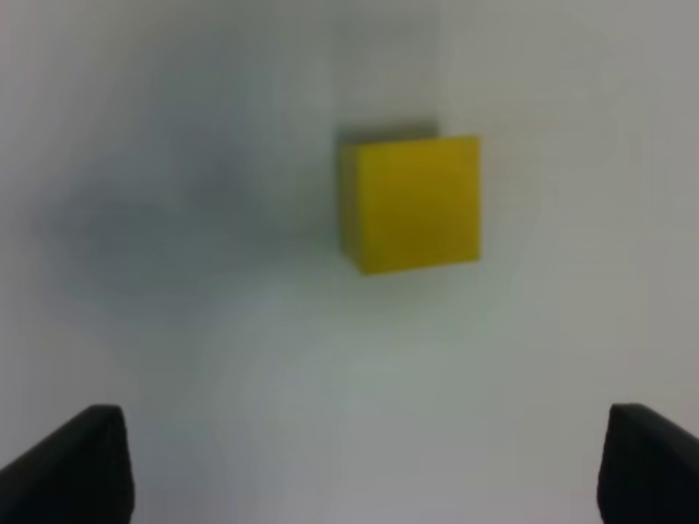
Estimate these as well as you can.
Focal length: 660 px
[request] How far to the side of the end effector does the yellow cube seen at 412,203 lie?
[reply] right 0.014 metres
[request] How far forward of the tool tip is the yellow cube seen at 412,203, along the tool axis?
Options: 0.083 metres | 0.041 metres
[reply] 0.083 metres
